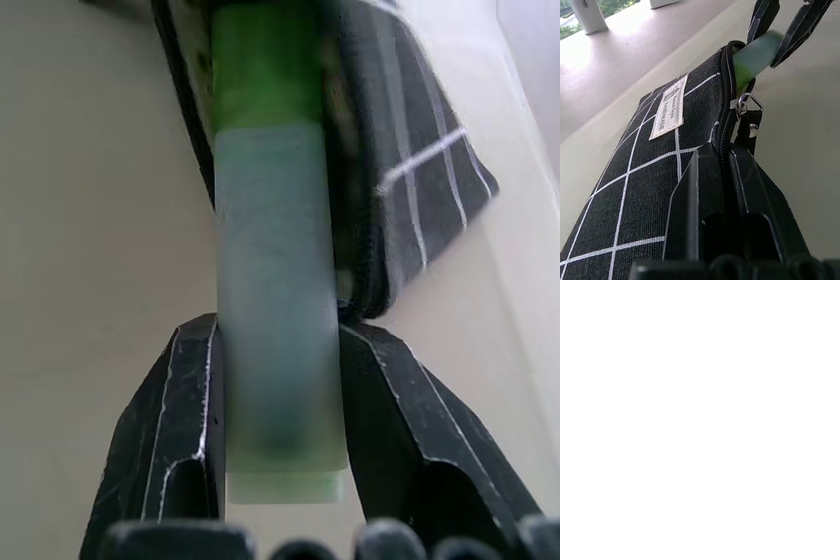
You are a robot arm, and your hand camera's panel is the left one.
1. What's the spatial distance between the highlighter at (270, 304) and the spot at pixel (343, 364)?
roughly 1.8 cm
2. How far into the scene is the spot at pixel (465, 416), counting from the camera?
roughly 6.5 cm
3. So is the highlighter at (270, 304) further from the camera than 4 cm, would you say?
yep
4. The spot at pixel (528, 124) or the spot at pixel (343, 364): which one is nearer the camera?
the spot at pixel (343, 364)
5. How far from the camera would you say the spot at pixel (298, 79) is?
roughly 9.3 cm
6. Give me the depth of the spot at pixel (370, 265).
roughly 8.9 cm
